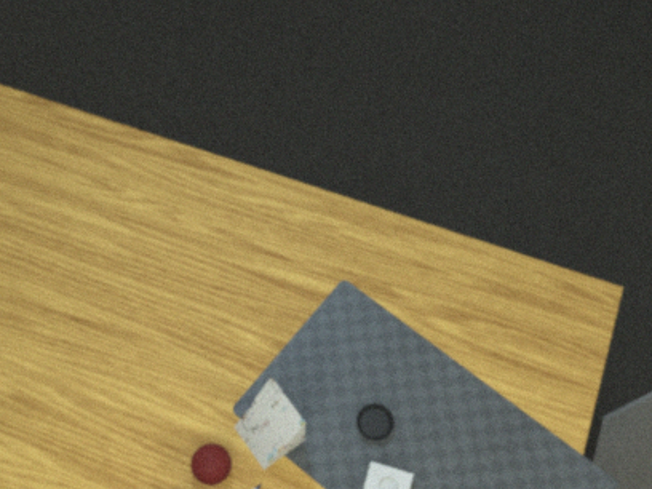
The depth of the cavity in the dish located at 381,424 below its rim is 0.009 meters.
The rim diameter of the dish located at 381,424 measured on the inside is 0.052 meters.
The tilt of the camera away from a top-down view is 25 deg.
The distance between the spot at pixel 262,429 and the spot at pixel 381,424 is 0.175 meters.
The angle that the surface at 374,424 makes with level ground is 0 deg.
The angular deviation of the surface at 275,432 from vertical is 29 deg.
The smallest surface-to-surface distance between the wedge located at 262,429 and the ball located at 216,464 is 0.034 meters.
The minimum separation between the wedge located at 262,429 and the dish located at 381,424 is 0.076 meters.
